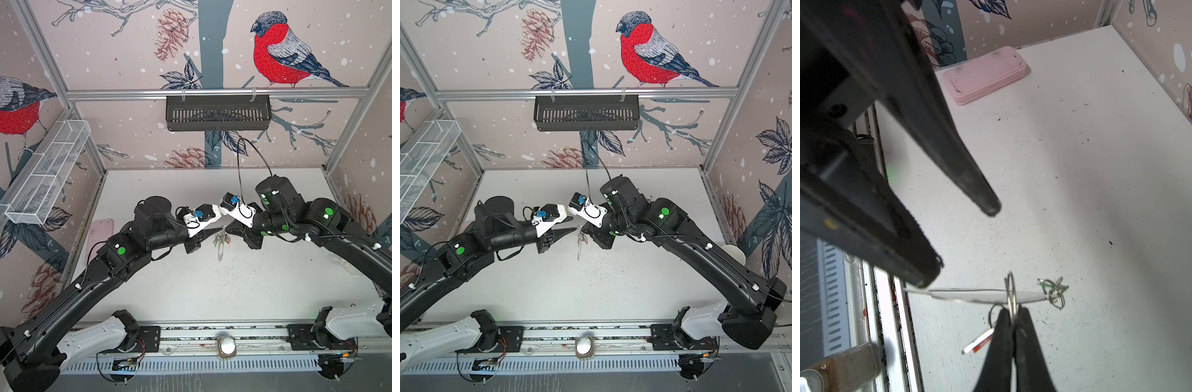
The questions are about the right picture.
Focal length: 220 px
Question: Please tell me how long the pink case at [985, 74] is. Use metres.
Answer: 0.208 m.

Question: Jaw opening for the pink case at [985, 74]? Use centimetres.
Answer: 9.5 cm.

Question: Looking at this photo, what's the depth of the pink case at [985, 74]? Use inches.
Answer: 21.4 in.

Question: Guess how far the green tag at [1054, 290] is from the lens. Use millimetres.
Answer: 386 mm.

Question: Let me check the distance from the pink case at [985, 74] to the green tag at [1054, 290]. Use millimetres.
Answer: 481 mm.

